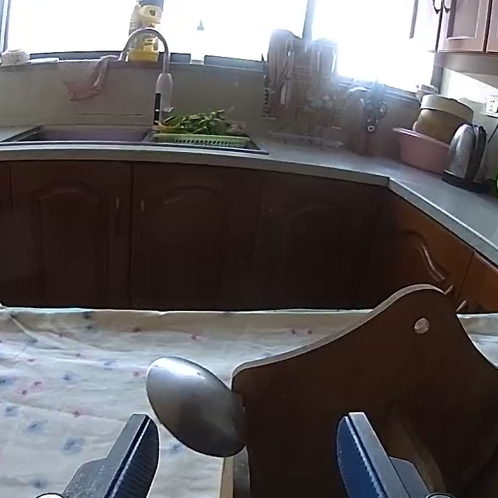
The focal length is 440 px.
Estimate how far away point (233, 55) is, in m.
1.550
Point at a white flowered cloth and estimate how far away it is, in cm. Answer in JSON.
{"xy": [12, 397], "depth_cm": 31.9}
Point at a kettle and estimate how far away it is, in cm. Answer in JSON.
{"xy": [465, 169], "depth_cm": 121.4}
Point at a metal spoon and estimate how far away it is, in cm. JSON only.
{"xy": [200, 410], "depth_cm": 11.6}
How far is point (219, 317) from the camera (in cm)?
44.7
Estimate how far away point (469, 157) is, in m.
1.194
